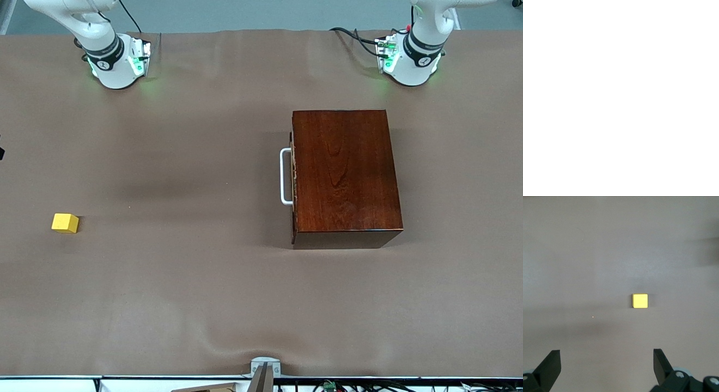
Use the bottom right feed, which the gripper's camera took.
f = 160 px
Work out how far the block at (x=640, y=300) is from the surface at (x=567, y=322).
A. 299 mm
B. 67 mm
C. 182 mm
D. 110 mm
A
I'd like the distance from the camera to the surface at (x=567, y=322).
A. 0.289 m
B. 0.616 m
B
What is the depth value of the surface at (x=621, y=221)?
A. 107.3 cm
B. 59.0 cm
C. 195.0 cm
B
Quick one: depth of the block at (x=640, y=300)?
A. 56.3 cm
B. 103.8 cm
A
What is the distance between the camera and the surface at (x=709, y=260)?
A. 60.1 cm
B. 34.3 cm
A
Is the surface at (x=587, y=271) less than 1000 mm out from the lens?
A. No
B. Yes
B
